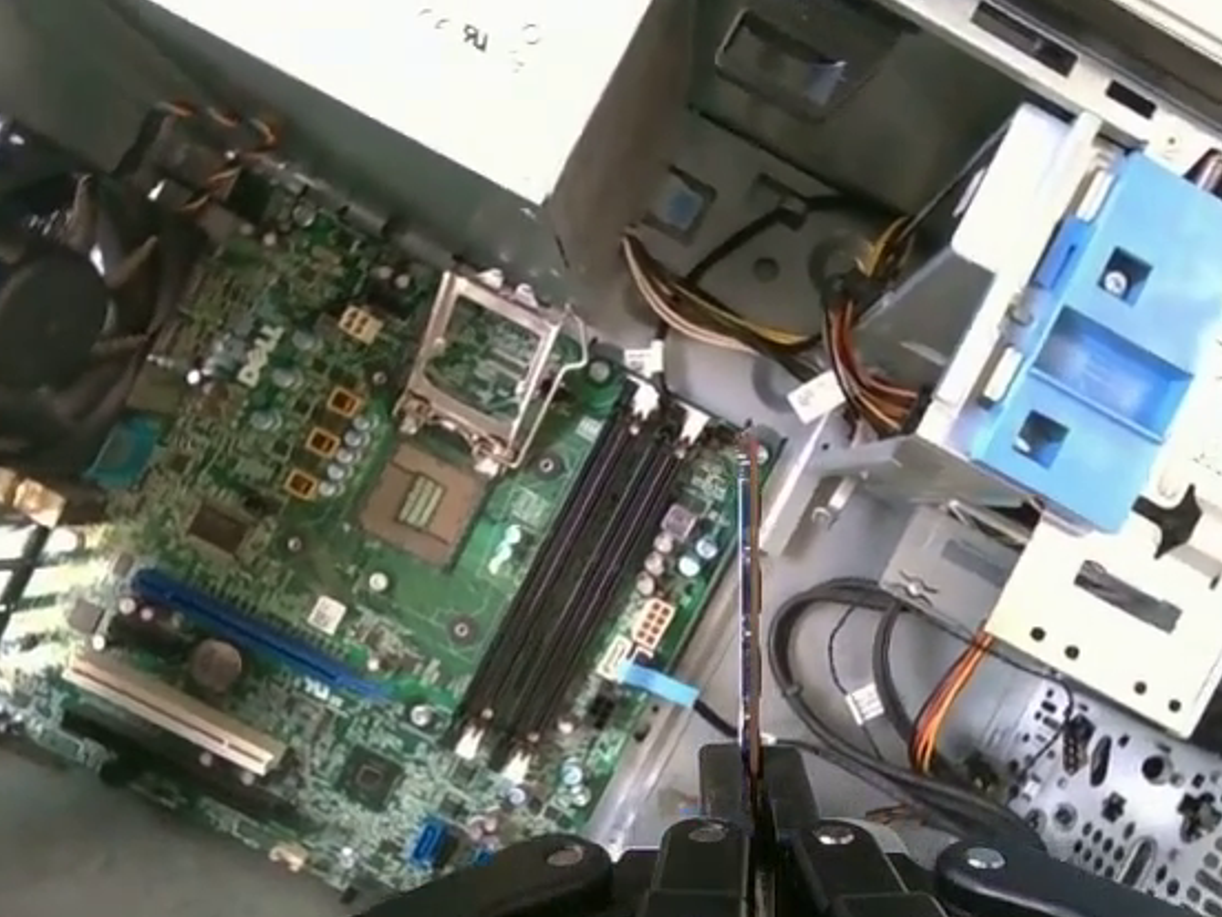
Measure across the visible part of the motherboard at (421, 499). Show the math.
True size ≈ 25.0 cm
Edges: (244, 842), (527, 295)
Apparent size = sqrt((527 - 244)^2 + (842 - 295)^2) = 616 px
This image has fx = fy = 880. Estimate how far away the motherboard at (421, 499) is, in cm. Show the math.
Depth = focal length * true size / apparent size = 880 * 25.0 / 616 = 35.7 cm
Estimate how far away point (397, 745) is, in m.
0.358
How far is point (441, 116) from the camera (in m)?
0.208
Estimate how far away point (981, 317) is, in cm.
20.9
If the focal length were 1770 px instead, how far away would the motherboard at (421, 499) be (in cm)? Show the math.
Depth = focal length * true size / apparent size = 1770 * 25.0 / 616 = 71.8 cm
